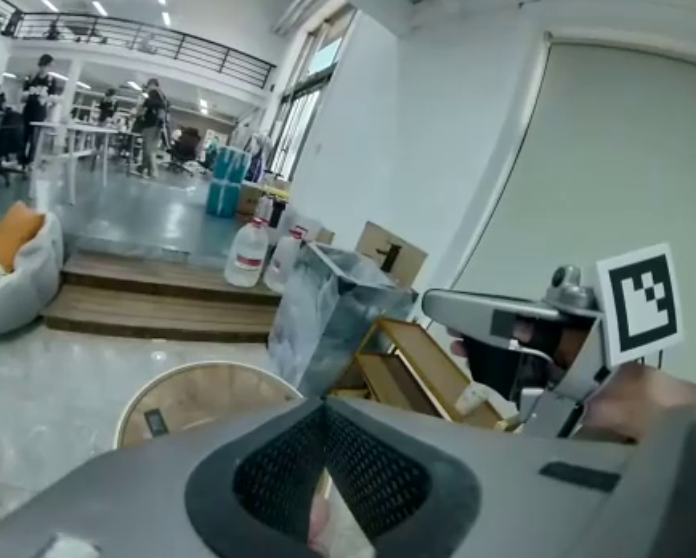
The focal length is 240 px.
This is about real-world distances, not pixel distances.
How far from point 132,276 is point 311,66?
218.19 inches

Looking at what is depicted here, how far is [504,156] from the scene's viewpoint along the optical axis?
1110 mm

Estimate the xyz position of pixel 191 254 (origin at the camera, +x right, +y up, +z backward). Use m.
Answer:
(-1.236, 0.200, -1.686)

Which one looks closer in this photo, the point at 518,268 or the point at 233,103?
the point at 518,268

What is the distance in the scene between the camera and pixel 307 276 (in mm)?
1243

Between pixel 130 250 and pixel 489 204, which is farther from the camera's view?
pixel 130 250

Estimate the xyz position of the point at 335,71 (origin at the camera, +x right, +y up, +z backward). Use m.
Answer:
(-0.084, 2.588, -2.474)

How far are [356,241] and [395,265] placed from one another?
0.50 metres

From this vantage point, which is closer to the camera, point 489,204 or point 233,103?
point 489,204

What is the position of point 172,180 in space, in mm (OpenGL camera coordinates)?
(-3234, 1870, -3646)

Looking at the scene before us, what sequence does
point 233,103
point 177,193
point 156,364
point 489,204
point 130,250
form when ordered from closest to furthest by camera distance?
point 156,364 → point 489,204 → point 130,250 → point 177,193 → point 233,103

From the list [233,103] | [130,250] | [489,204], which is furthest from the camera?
[233,103]

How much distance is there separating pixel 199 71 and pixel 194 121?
1513 millimetres

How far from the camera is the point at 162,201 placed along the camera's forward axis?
2470mm

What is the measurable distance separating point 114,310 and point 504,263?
221.7 cm

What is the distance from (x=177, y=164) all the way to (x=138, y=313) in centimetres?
541.6

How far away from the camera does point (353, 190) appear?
1.94m

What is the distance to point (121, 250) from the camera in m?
1.35

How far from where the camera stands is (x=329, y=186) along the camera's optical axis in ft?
7.42

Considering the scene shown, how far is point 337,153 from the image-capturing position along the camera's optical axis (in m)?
2.22

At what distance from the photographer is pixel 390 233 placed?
1.55m

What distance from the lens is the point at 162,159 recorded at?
4.48 m

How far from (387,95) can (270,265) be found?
1721 millimetres
